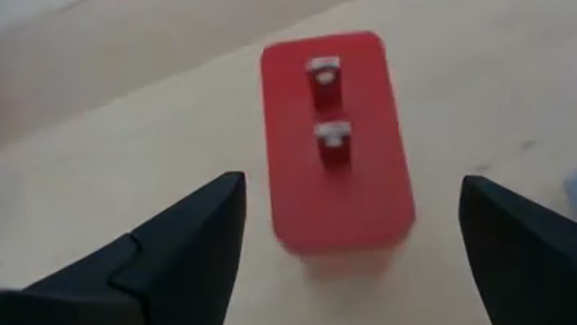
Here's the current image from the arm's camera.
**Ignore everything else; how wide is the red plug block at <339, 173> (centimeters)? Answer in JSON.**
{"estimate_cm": 2.7}

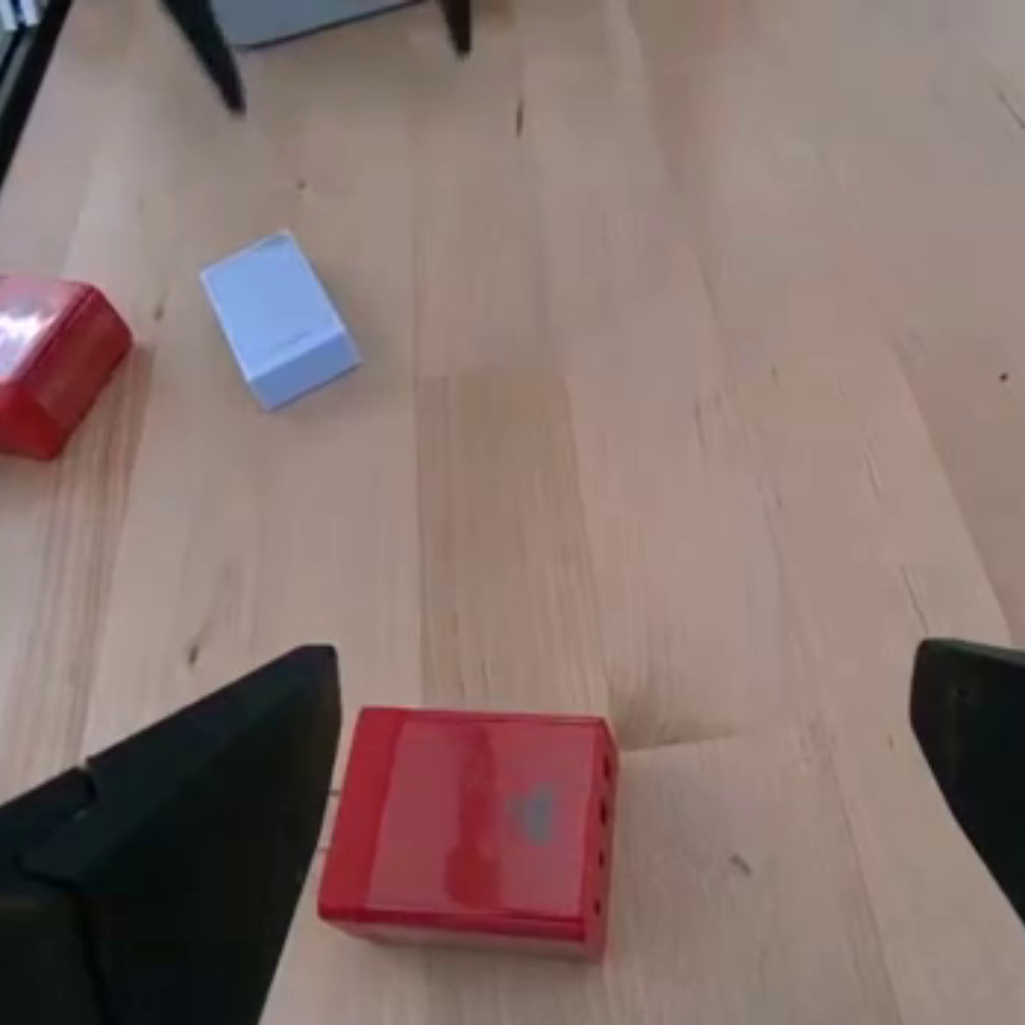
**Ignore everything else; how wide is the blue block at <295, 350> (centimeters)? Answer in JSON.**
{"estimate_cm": 3.4}

